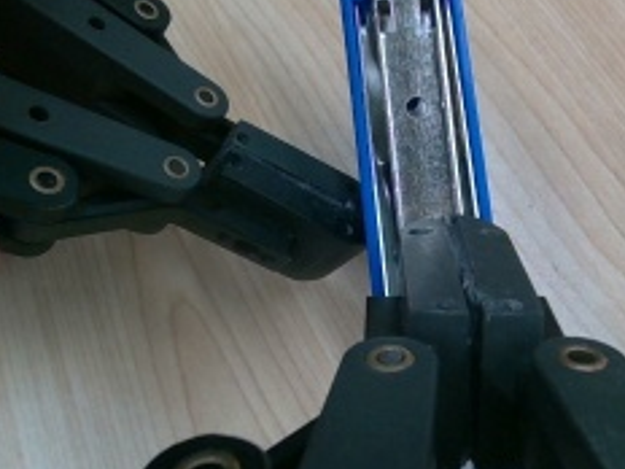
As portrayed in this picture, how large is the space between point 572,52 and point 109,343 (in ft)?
0.540

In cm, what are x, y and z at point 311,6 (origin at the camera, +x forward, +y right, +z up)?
(20.5, 0.0, 7.9)

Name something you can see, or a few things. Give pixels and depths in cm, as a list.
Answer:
- long metal channel [421, 117]: 10.0 cm

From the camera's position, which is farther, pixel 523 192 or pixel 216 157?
pixel 523 192

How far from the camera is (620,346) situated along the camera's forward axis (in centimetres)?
14.1

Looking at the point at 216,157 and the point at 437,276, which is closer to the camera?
the point at 437,276

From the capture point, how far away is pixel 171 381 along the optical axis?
156 mm

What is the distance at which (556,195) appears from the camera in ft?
0.529

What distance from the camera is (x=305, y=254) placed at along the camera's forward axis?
12.9 centimetres

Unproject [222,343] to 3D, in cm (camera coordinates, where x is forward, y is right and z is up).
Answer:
(15.8, -2.3, -2.8)

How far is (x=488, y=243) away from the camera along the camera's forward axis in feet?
0.276

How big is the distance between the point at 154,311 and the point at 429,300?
0.106 metres

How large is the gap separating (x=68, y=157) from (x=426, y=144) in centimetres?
6.0

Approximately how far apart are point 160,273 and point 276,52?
0.269ft

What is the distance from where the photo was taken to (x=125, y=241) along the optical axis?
0.175m

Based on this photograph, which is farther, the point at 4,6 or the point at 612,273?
the point at 612,273

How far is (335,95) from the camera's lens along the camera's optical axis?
187mm

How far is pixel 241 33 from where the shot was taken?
0.204 meters
